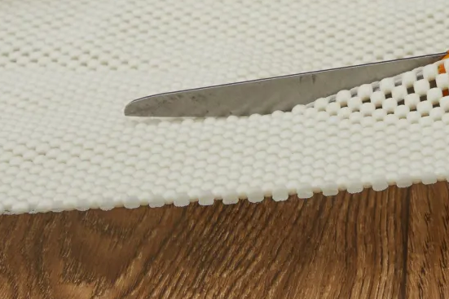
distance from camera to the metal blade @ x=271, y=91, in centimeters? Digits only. 45.3
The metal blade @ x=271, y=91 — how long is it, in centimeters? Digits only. 9.7
